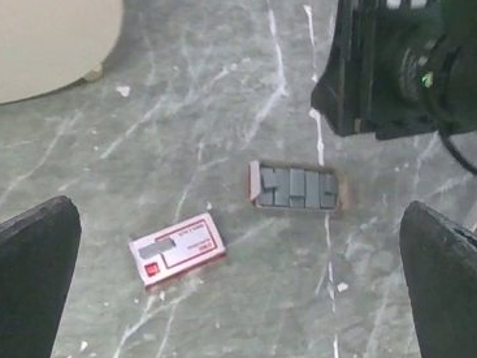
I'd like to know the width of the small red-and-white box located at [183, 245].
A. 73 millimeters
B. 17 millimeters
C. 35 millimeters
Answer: C.
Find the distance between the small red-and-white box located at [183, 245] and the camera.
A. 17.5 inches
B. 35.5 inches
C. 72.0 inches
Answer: A.
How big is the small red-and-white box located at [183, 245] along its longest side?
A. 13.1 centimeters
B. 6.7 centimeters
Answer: B.
